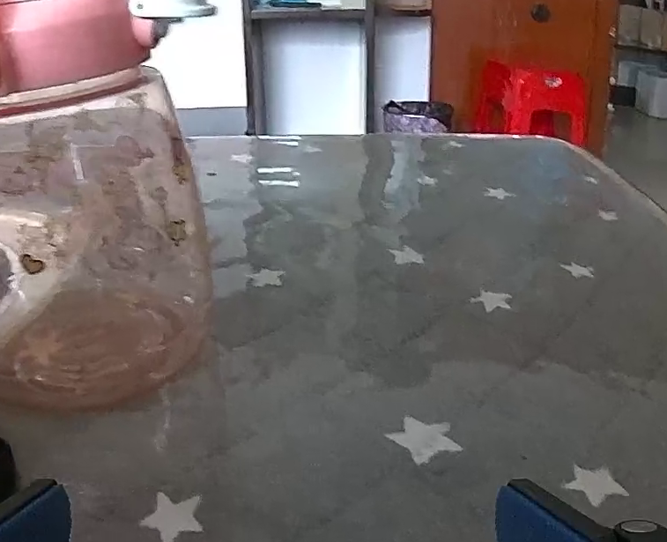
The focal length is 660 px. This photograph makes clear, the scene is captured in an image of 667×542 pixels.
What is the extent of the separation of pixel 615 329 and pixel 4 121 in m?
0.30

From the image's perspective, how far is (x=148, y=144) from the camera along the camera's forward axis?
0.24 meters

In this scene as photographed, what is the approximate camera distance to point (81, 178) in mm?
220

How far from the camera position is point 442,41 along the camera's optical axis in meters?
2.31

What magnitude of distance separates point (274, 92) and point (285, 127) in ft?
0.47

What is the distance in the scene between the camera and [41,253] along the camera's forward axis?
8.61 inches

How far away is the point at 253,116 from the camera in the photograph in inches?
83.20

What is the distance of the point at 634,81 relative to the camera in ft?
13.45

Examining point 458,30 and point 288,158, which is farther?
point 458,30

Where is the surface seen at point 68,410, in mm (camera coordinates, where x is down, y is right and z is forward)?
(58, -113, 260)

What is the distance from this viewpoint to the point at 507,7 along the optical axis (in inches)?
90.25

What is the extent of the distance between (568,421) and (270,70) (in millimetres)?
2207

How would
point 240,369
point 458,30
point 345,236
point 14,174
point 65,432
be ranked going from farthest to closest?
point 458,30 → point 345,236 → point 240,369 → point 65,432 → point 14,174

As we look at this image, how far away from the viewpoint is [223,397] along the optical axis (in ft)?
0.90

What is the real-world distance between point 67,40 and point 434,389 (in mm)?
202

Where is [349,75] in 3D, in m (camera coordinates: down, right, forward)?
(-0.713, 0.064, 2.330)

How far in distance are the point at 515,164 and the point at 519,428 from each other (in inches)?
14.49

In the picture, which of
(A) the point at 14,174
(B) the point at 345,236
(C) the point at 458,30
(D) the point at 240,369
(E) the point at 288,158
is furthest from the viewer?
(C) the point at 458,30

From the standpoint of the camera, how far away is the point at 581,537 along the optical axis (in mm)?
90

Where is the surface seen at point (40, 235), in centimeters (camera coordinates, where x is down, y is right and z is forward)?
(-1.4, -10.3, 21.7)

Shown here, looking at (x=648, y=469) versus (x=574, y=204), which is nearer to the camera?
(x=648, y=469)

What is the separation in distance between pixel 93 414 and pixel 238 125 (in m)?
2.01

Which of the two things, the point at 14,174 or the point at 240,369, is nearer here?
the point at 14,174
